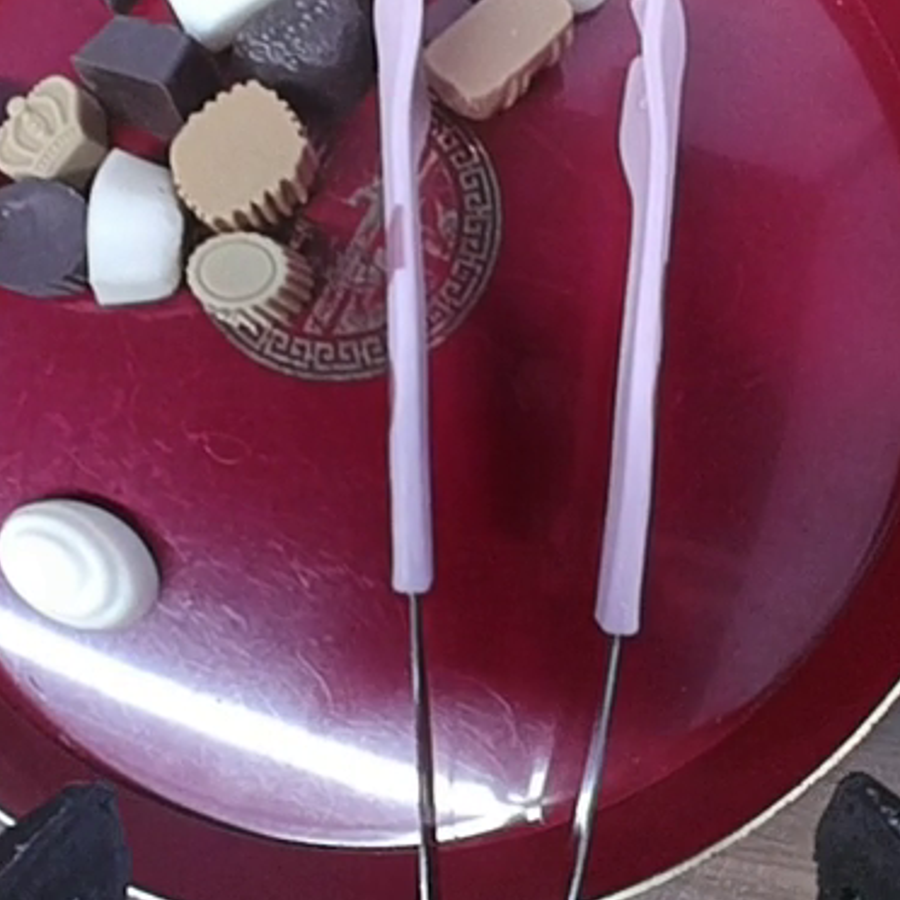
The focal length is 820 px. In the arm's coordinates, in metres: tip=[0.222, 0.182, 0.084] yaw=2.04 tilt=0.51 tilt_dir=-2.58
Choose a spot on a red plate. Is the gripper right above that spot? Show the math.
Red plate: at (855, 235)
Spot straight below the gripper: (484, 692)
Offset right in the image ≈ 0.086 m
Offset up in the image ≈ 0.097 m
Image right, in the arm's axes = (cos(yaw), sin(yaw)) = (cos(2.04), sin(2.04)) = (-0.452, 0.892)
Image up, in the arm's axes = (-sin(yaw), cos(yaw)) = (-0.892, -0.452)
Move = offset right × image right + offset up × image up = 0.086 × (-0.452, 0.892) + 0.097 × (-0.892, -0.452) = (-0.125, 0.033) m
New position = tip + move = (0.222, 0.182) + (-0.125, 0.033) = (0.097, 0.215) m
Distance to move = √((-0.125)² + 0.033²) = 0.129 m
Lined up (within 0.02 m)? 0.129 ≥ 0.02, so no
